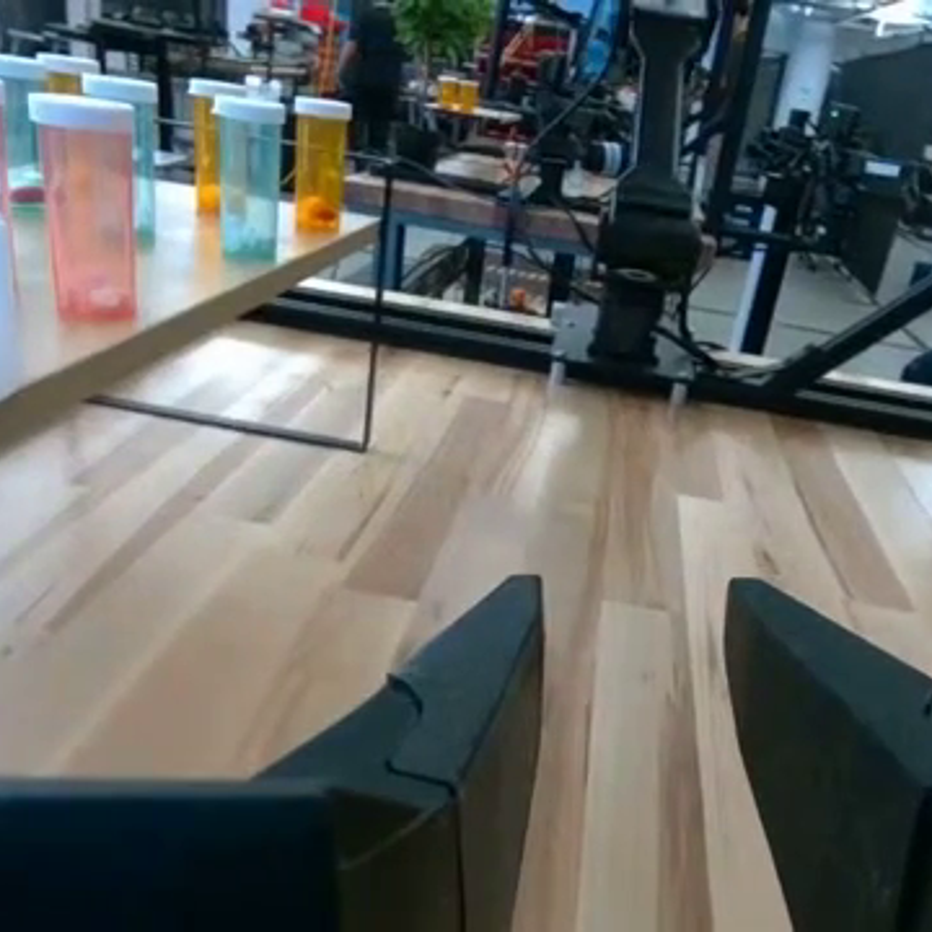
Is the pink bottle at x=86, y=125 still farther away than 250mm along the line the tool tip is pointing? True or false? False
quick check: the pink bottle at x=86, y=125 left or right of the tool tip Left
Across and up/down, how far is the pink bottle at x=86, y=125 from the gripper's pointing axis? Left by 146mm, then up by 67mm
